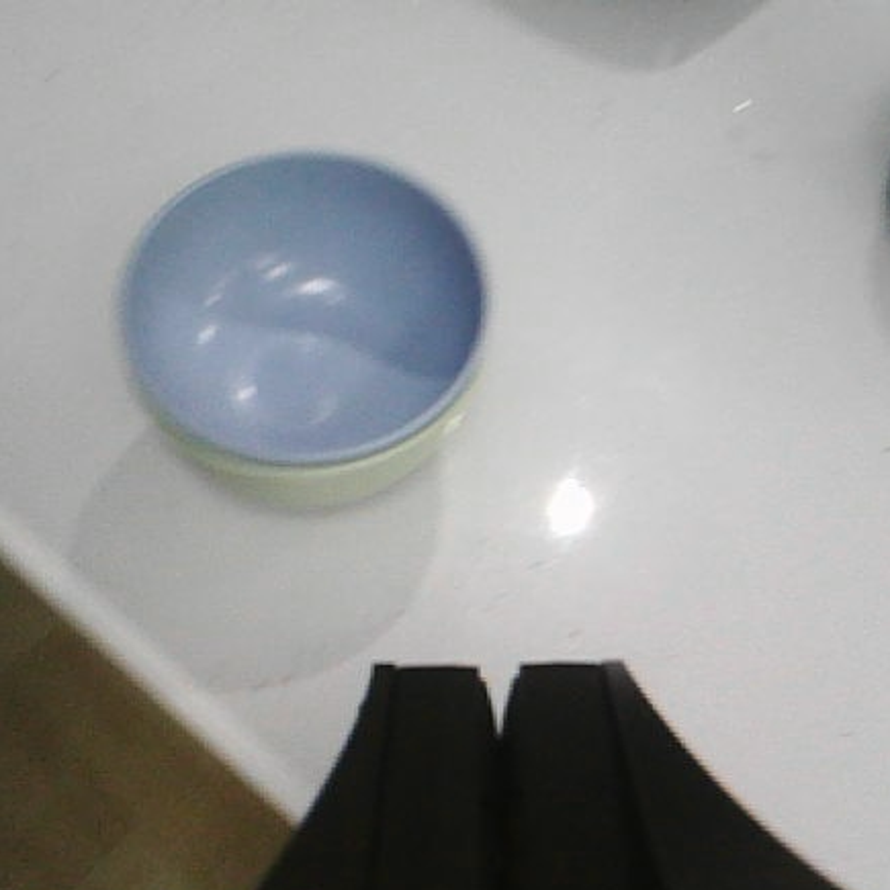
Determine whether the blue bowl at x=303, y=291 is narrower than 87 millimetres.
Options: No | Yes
No
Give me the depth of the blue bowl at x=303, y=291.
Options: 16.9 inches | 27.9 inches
16.9 inches
